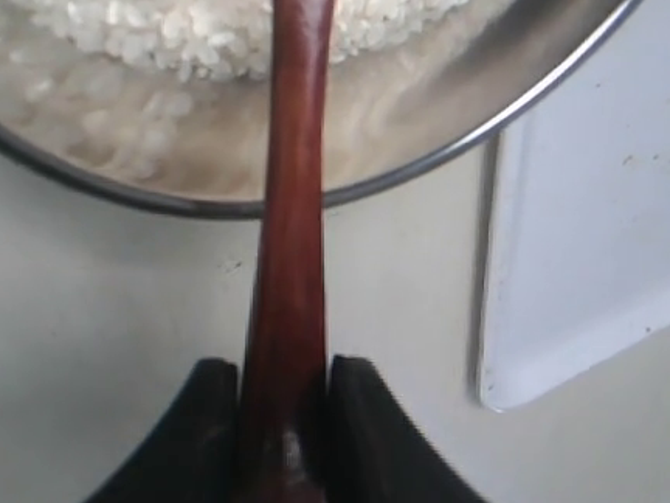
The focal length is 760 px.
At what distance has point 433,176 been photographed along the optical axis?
9.58 inches

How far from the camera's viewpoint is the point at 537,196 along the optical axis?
275mm

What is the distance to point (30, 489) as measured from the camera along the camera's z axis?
0.245 m

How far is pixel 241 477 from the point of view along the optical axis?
11.0 centimetres

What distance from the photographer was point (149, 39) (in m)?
0.124

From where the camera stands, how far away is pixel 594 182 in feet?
0.944

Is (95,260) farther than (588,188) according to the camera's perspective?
No

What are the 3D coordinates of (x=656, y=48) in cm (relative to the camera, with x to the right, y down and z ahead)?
(10.4, -6.6, 25.4)

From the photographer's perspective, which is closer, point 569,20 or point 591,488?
point 569,20

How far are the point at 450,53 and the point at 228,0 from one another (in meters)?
0.049

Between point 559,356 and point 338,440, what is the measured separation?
0.287 m

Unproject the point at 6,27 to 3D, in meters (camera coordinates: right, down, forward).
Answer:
(-0.050, -0.034, 0.114)

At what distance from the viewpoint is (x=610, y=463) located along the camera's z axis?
0.524 meters

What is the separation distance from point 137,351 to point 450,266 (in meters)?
0.117

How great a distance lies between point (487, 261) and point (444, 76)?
0.140 meters

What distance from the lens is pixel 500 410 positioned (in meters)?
0.357

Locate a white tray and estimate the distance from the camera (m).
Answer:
(633, 180), 0.301 m

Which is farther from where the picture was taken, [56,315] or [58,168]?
[56,315]
